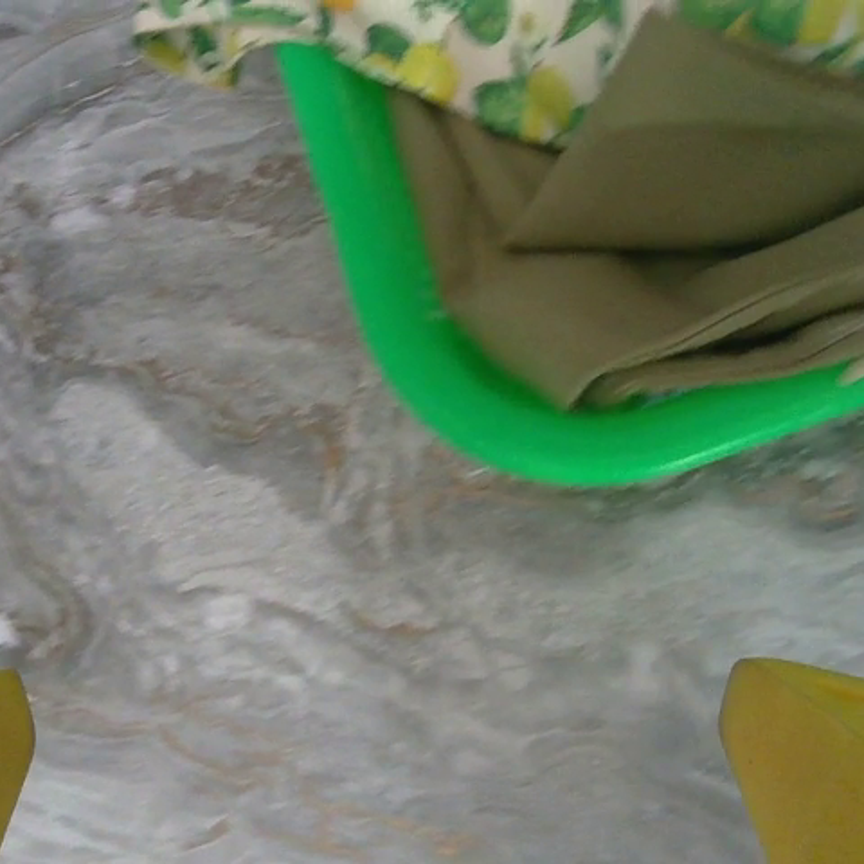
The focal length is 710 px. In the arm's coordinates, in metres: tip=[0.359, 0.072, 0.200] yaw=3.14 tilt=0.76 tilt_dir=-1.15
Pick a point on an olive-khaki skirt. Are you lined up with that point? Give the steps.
Olive-khaki skirt: at (692, 236)
Spot straight below the gripper: (556, 635)
Gap right in the image ≈ 0.057 m
Gap up in the image ≈ 0.115 m
Image right, in the arm's axes = (cos(yaw), sin(yaw)) = (cos(3.14), sin(3.14)) = (-1.000, 0.002)
Image up, in the arm's axes = (-sin(yaw), cos(yaw)) = (-0.002, -1.000)
Move = gap right * image right + gap up * image up = 0.057 * (-1.000, 0.002) + 0.115 * (-0.002, -1.000) = (-0.057, -0.115) m
Target = tip + move = (0.359, 0.072) + (-0.057, -0.115) = (0.302, -0.043) m
Length of the move = sqrt((-0.057)^2 + (-0.115)^2) = 0.128 m
Lined up (within 0.02 m)? 0.128 >= 0.02, so no
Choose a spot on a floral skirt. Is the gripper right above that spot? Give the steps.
Floral skirt: at (512, 44)
Spot straight below the gripper: (556, 635)
Gap right in the image ≈ 0.011 m (as if seen from straight overhead; perspective puts the point's pixel left of the landing spot)
Gap up in the image ≈ 0.194 m
Image right, in the arm's axes = (cos(yaw), sin(yaw)) = (cos(3.14), sin(3.14)) = (-1.000, 0.002)
Image up, in the arm's axes = (-sin(yaw), cos(yaw)) = (-0.002, -1.000)
Move = gap right * image right + gap up * image up = 0.011 * (-1.000, 0.002) + 0.194 * (-0.002, -1.000) = (-0.011, -0.194) m
Target = tip + move = (0.359, 0.072) + (-0.011, -0.194) = (0.348, -0.122) m
Length of the move = sqrt((-0.011)^2 + (-0.194)^2) = 0.194 m
Lined up (within 0.02 m)? 0.194 >= 0.02, so no
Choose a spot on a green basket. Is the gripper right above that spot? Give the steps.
Green basket: at (386, 306)
Spot straight below the gripper: (556, 635)
Gap right in the image ≈ -0.027 m
Gap up in the image ≈ 0.094 m
Image right, in the arm's axes = (cos(yaw), sin(yaw)) = (cos(3.14), sin(3.14)) = (-1.000, 0.002)
Image up, in the arm's axes = (-sin(yaw), cos(yaw)) = (-0.002, -1.000)
Move = gap right * image right + gap up * image up = -0.027 * (-1.000, 0.002) + 0.094 * (-0.002, -1.000) = (0.027, -0.094) m
Target = tip + move = (0.359, 0.072) + (0.027, -0.094) = (0.386, -0.022) m
Length of the move = sqrt(0.027^2 + (-0.094)^2) = 0.098 m
Lined up (within 0.02 m)? 0.098 >= 0.02, so no
